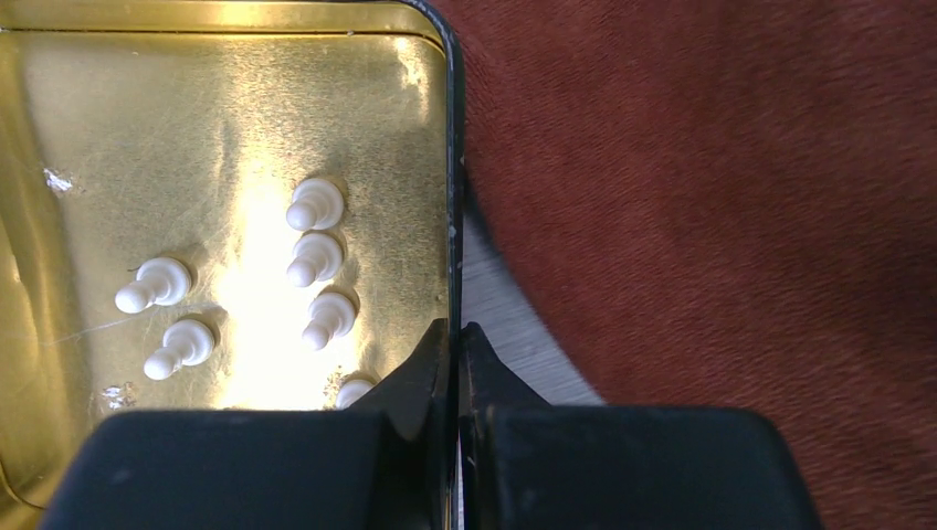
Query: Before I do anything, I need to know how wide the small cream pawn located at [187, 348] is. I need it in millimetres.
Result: The small cream pawn located at [187, 348]: about 13 millimetres.
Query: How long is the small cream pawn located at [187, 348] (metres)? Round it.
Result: Best guess, 0.03 metres.
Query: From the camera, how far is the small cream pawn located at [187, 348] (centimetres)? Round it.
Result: Depth: 17 centimetres.
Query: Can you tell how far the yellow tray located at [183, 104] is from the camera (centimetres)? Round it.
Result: 15 centimetres from the camera.
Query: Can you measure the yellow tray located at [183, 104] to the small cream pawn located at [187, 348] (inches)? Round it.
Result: Roughly 3 inches in a straight line.
